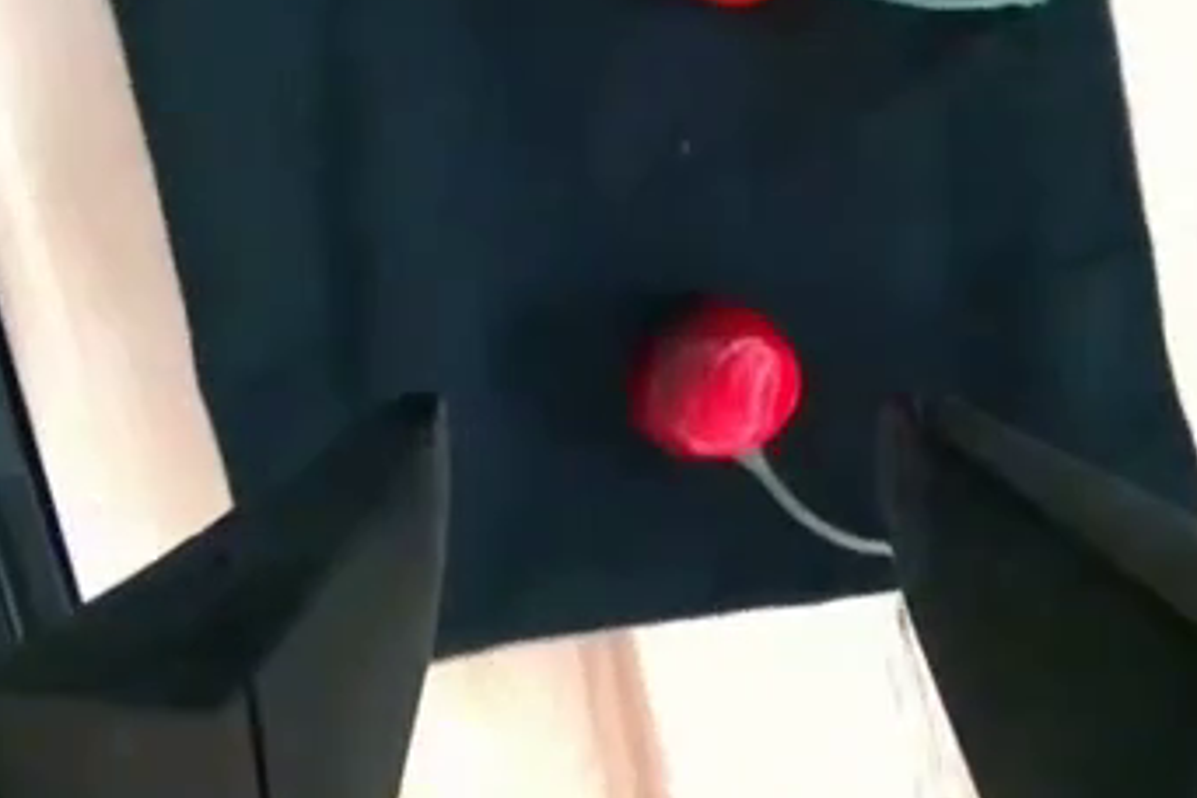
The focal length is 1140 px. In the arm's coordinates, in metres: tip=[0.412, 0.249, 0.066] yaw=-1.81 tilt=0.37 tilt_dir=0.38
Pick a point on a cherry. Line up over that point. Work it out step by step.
Cherry: pixel (715, 376)
Going straight down, the gripper lands at: (725, 360)
Gap right in the image ~ 0.000 m
Gap up in the image ~ -0.002 m
Image right, in the arm's axes = (cos(yaw), sin(yaw)) = (cos(-1.81), sin(-1.81)) = (-0.237, -0.972)
Image up, in the arm's axes = (-sin(yaw), cos(yaw)) = (0.972, -0.237)
Move = gap right * image right + gap up * image up = 0.000 * (-0.237, -0.972) + (-0.002) * (0.972, -0.237) = (-0.002, 0.000) m
Goal = tip + move = (0.412, 0.249) + (-0.002, 0.000) = (0.410, 0.249) m
Length of the move = sqrt((-0.002)**2 + 0.000**2) = 0.002 m
Lined up before the move (within 0.02 m)? 0.002 < 0.02, so yes
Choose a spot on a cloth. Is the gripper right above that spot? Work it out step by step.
Cloth: pixel (498, 148)
Going straight down, the gripper lands at: (725, 360)
Gap right in the image ~ -0.033 m
Gap up in the image ~ 0.028 m
Image right, in the arm's axes = (cos(yaw), sin(yaw)) = (cos(-1.81), sin(-1.81)) = (-0.237, -0.972)
Image up, in the arm's axes = (-sin(yaw), cos(yaw)) = (0.972, -0.237)
Move = gap right * image right + gap up * image up = -0.033 * (-0.237, -0.972) + 0.028 * (0.972, -0.237) = (0.035, 0.025) m
Goal = tip + move = (0.412, 0.249) + (0.035, 0.025) = (0.447, 0.274) m
Length of the move = sqrt(0.035**2 + 0.025**2) = 0.043 m
Lined up (within 0.02 m)? 0.043 >= 0.02, so no
